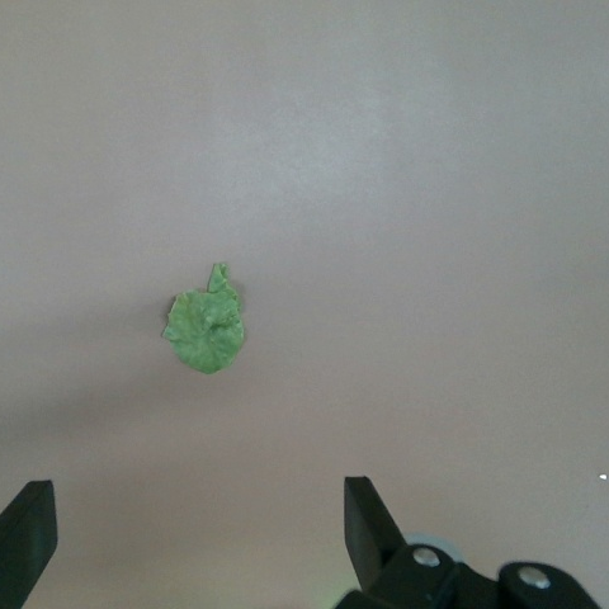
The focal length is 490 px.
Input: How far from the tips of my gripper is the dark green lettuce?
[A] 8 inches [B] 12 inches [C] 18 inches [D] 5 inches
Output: [C] 18 inches
